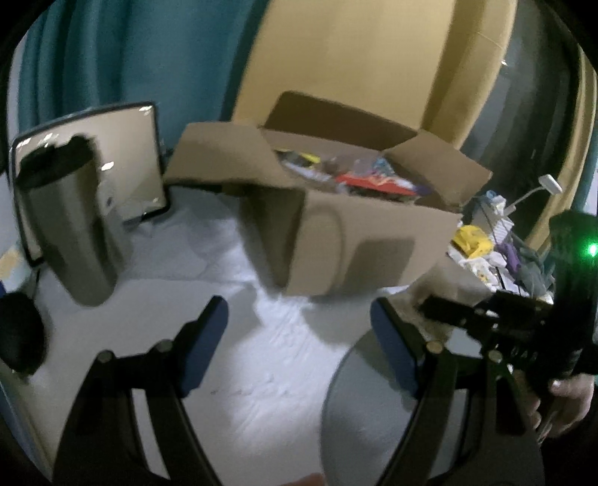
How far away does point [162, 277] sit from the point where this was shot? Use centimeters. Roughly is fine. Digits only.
22
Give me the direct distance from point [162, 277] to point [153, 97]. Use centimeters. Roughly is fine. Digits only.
26
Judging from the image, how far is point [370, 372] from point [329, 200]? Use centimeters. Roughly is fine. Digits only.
18
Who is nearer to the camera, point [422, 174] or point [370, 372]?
point [370, 372]
